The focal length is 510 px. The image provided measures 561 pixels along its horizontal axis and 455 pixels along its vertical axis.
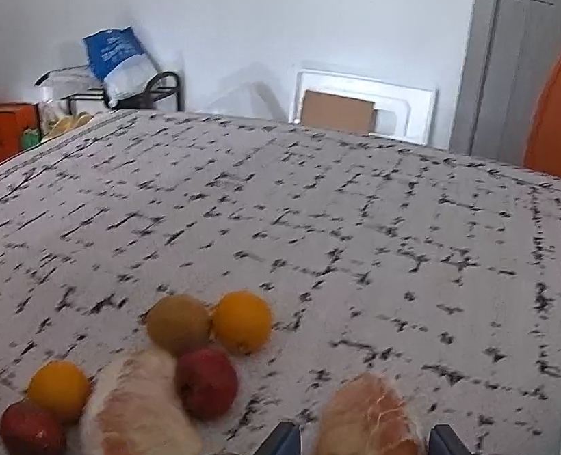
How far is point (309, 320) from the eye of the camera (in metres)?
0.223

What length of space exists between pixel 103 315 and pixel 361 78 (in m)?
1.537

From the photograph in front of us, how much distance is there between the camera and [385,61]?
5.182ft

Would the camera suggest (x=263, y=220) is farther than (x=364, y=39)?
No

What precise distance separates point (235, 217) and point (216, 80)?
165.1cm

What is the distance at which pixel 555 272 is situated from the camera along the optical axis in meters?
0.257

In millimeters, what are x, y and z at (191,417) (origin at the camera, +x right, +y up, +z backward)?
(-34, -68, -175)

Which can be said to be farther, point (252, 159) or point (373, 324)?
point (252, 159)

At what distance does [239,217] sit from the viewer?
12.14 inches

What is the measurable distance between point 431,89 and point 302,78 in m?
0.433

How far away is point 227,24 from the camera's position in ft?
5.693

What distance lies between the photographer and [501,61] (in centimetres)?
141.9

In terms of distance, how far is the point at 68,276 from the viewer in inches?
9.88

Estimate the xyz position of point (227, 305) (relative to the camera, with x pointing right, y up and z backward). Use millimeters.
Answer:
(-22, -31, -203)

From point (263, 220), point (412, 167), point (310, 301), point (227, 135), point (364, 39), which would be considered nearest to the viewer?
point (310, 301)

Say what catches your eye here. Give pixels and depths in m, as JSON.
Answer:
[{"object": "brown kiwi", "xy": [177, 323], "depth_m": 0.199}]

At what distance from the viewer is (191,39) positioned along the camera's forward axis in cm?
181.6

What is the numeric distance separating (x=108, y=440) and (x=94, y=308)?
95 mm
